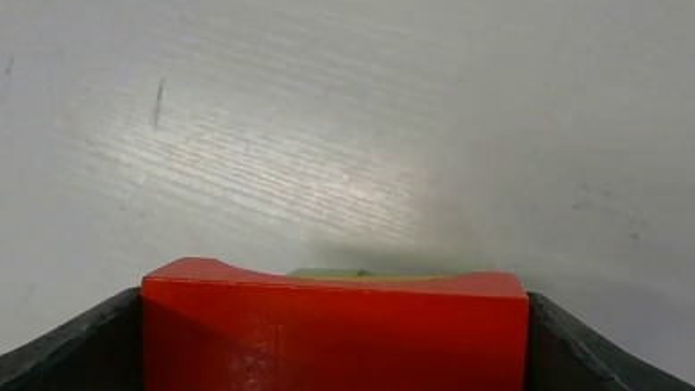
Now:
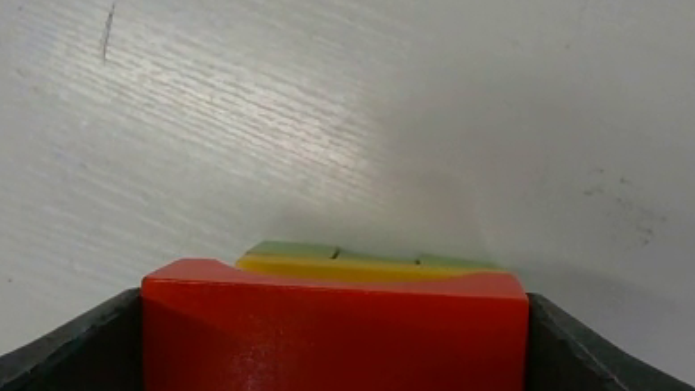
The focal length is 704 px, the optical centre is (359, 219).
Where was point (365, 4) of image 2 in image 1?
[370, 61]
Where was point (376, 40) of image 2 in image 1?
[382, 90]
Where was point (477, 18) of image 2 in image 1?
[467, 65]
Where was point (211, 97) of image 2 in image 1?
[246, 149]
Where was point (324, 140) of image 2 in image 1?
[344, 178]
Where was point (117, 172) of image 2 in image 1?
[170, 219]
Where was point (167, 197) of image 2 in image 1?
[213, 237]
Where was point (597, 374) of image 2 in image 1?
on the gripper
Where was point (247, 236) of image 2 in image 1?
[283, 266]
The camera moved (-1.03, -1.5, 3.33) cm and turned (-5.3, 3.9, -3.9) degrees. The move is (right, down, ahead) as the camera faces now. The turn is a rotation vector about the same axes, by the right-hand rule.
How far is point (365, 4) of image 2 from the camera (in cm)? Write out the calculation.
In image 1: (370, 61)
Lens distortion: small
Without the rotation = (370, 61) rotated by (5.3, -3.9, 3.9) degrees = (335, -10)
Shift in x = 335 - 365 = -30 px
Pixels from centre = 335 - 359 = -24 px
Depth = (focal length × move right - pixels from centre × move ahead) / shift = (704 × (-1.03) - (-24) × 3.33) / (-30) = (-725.12 - (-79.92)) / (-30) = -645.2 / (-30) = 21.5 cm
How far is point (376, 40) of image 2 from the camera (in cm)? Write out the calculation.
In image 1: (382, 90)
Lens distortion: small
Without the rotation = (382, 90) rotated by (5.3, -3.9, 3.9) degrees = (345, 22)
Shift in x = 345 - 376 = -31 px
Pixels from centre = 345 - 359 = -14 px
Depth = (focal length × move right - pixels from centre × move ahead) / shift = (704 × (-1.03) - (-14) × 3.33) / (-31) = (-725.12 - (-46.62)) / (-31) = -678.5 / (-31) = 21.9 cm
